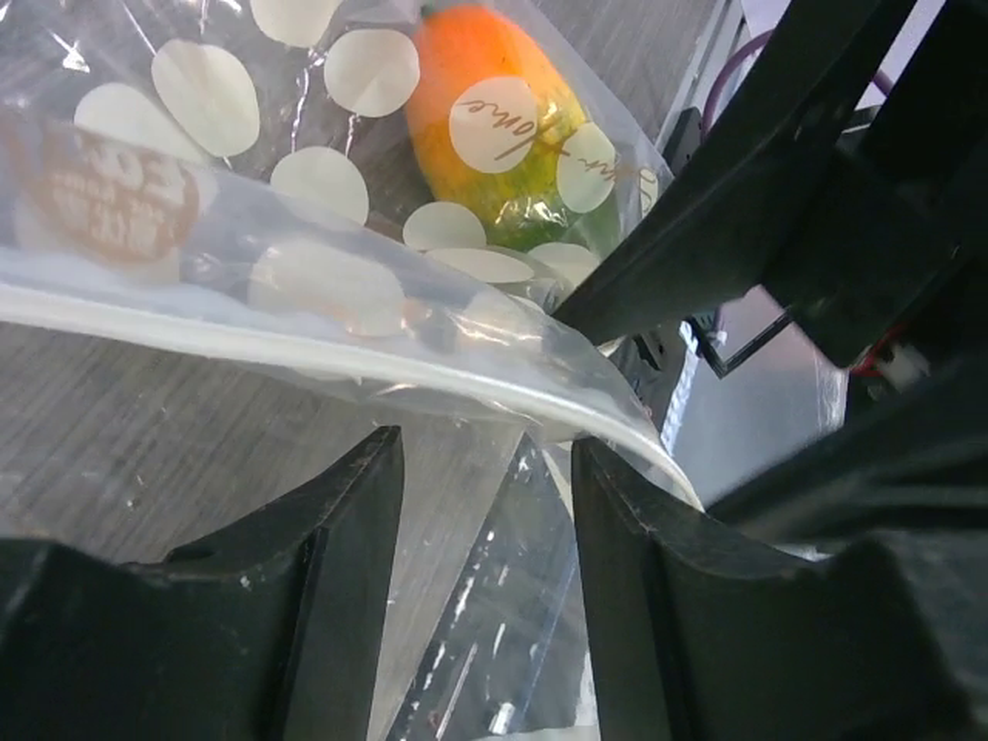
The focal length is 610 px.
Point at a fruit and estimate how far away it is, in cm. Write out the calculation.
Pixel: (491, 115)
Edges: (419, 165), (580, 108)
Size in the image = sqrt((580 - 419)^2 + (165 - 108)^2) = 171 px
Actual size: about 5.6 cm
Distance = focal length * actual size / size in the image = 610 * 5.6 / 171 = 20.0 cm
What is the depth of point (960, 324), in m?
0.15
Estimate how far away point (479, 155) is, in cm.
18.9
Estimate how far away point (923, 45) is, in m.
0.14
